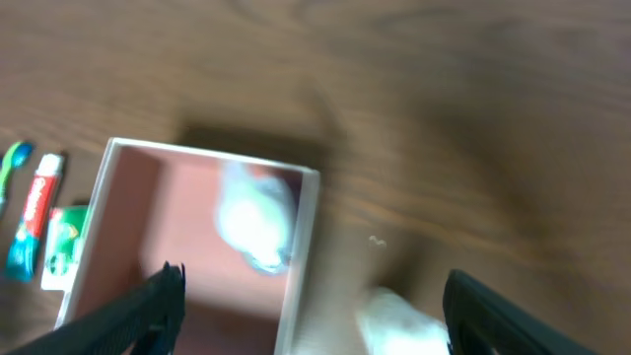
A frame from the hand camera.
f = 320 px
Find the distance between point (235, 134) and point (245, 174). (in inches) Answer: 7.6
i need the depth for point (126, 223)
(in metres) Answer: 0.334
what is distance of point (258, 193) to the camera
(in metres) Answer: 0.207
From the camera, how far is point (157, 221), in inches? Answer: 14.6
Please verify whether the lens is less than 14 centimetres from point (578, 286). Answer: No
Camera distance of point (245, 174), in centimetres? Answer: 20.5
